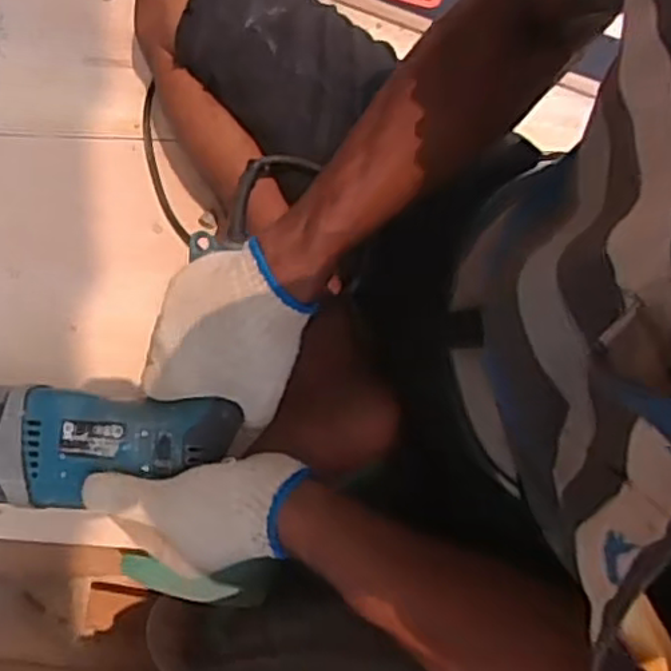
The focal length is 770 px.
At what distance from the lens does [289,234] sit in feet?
1.717

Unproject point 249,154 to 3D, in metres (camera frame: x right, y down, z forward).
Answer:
(-0.073, -0.154, 0.645)

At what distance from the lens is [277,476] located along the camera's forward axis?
0.548 metres

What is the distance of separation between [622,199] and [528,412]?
0.159 meters

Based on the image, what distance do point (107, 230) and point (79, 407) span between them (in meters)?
0.209

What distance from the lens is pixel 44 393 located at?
0.574m

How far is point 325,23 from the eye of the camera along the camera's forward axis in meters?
0.656

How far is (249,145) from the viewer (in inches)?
25.41

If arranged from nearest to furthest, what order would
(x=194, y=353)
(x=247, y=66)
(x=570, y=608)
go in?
(x=570, y=608)
(x=194, y=353)
(x=247, y=66)

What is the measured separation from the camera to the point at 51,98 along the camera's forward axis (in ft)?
2.387

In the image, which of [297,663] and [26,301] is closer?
[297,663]

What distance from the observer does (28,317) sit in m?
0.687

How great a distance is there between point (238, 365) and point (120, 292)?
0.214 metres

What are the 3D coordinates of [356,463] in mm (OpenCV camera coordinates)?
(11, 92, 628)

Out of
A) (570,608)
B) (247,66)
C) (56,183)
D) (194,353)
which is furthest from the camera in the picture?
(56,183)

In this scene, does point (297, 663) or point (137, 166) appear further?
point (137, 166)

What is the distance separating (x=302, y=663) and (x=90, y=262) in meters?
0.387

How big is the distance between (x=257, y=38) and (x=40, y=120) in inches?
10.02

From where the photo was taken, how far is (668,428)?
248mm

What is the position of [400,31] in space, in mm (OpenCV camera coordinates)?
(70, -318, 792)

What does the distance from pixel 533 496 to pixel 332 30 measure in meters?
0.407

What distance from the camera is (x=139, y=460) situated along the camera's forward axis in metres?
0.563
